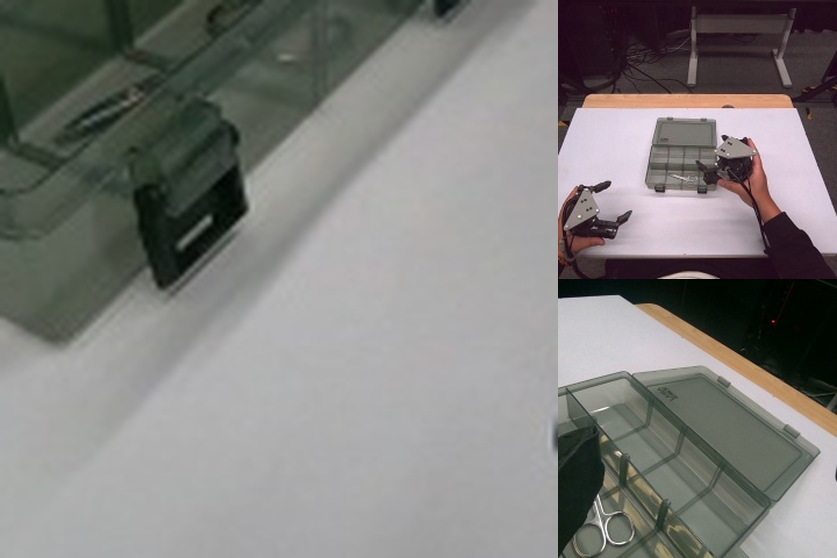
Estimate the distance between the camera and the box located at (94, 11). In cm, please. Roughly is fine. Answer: Roughly 27cm.
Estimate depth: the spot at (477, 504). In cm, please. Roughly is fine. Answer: Roughly 17cm.
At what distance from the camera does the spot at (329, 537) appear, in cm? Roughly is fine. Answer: Roughly 17cm.
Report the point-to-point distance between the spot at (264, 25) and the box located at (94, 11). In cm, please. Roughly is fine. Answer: Roughly 7cm.
